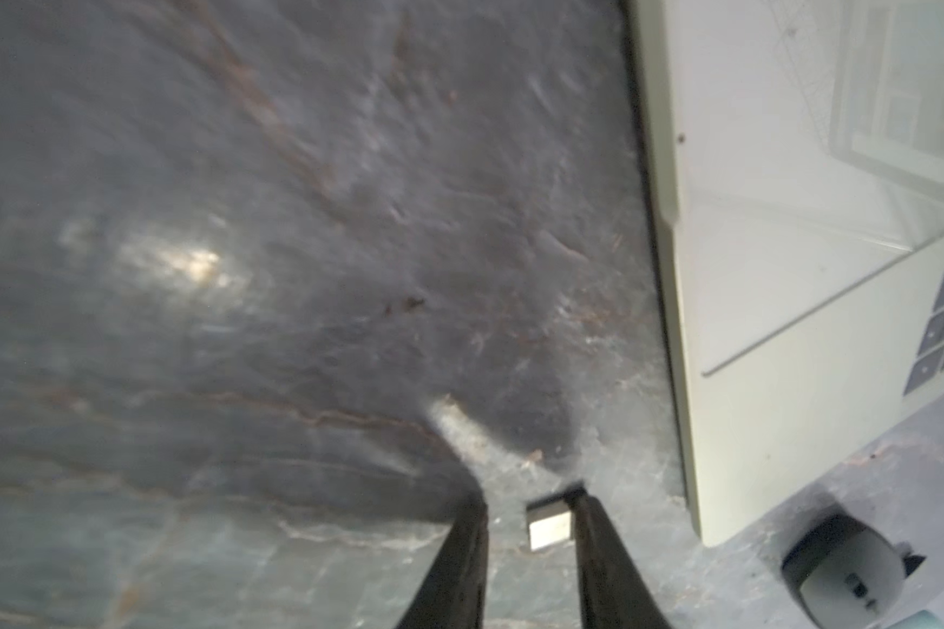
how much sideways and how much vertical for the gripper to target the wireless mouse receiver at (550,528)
Right by 0.3 inches and down by 0.6 inches

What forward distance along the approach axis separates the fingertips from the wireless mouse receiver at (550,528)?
0.4 inches

